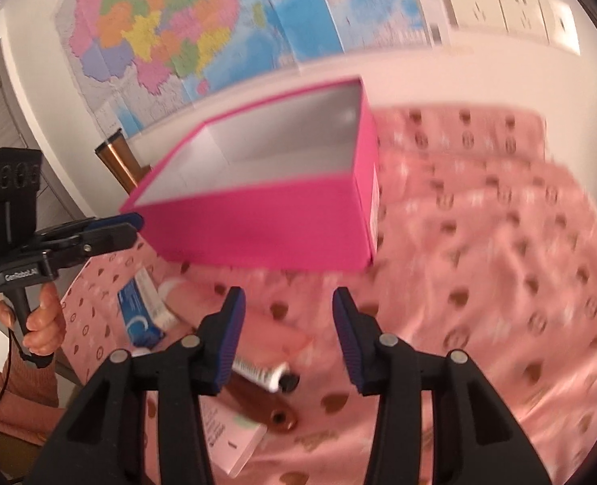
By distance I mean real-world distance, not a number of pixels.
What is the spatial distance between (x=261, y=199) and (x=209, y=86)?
1.207 ft

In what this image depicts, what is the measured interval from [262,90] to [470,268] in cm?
40.4

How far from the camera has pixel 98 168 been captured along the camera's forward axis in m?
0.767

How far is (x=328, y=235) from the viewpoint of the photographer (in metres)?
0.188

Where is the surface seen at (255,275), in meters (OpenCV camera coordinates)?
(-0.045, 0.035, 0.257)

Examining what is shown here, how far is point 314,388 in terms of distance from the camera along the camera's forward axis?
0.520ft

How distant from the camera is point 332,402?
14.7 cm

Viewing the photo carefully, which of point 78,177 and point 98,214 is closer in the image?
point 78,177

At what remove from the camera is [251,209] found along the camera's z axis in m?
0.185

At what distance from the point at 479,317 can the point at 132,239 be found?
0.263 m

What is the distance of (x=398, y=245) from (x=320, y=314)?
0.318 ft

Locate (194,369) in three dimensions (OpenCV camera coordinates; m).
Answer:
(-0.034, 0.043, 0.070)

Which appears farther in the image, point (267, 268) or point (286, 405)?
point (267, 268)

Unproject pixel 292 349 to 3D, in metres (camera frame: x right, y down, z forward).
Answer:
(-0.004, 0.079, 0.170)

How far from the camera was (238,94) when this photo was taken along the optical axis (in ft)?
1.264

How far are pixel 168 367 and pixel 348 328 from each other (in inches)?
2.62

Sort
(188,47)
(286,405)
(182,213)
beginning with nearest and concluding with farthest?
(286,405)
(182,213)
(188,47)

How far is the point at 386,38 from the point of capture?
243mm

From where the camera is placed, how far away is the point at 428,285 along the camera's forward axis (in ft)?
0.600

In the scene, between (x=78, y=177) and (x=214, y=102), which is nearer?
(x=214, y=102)

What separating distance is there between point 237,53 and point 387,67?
0.247m

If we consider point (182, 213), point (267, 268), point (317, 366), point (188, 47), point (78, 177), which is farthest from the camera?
point (78, 177)

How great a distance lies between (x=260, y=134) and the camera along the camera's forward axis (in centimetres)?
39.6
